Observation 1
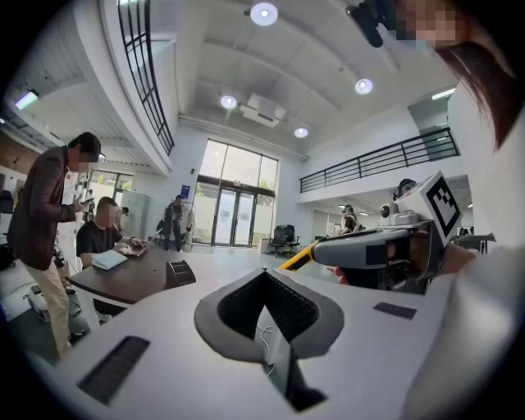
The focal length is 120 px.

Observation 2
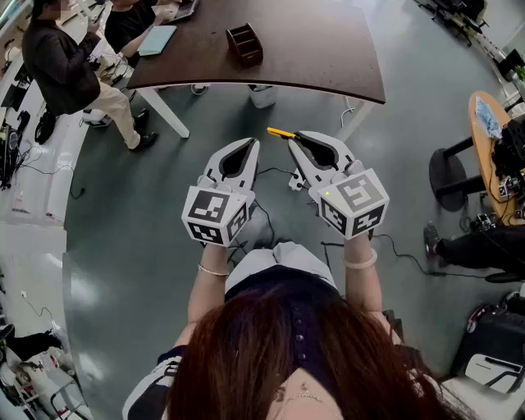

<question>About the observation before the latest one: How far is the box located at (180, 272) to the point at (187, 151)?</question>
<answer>16.2ft</answer>
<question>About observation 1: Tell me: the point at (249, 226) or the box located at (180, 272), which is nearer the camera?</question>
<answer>The box located at (180, 272)</answer>
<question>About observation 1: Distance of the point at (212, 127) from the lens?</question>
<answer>13.6ft</answer>
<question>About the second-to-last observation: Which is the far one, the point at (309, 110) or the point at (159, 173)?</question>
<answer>The point at (309, 110)</answer>
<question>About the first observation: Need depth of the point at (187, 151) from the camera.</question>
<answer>13.1ft</answer>
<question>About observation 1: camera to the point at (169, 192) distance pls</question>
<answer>12.0ft</answer>
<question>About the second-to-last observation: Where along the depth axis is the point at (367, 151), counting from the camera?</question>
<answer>10.5ft</answer>
